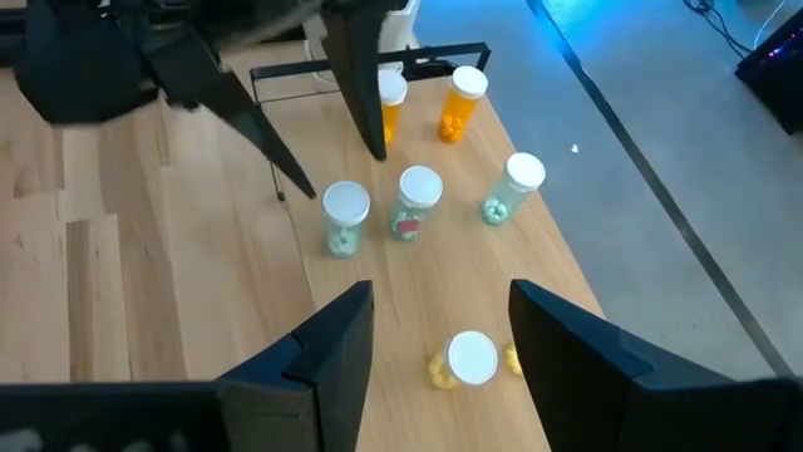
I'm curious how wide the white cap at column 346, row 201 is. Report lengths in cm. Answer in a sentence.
I'd say 2.6 cm.
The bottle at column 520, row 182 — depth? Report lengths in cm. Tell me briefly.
Around 26.5 cm.
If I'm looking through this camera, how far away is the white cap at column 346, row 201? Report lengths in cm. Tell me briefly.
Somewhere near 23.3 cm.
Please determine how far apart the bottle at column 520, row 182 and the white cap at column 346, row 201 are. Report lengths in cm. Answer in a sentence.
It comes to 11.3 cm.
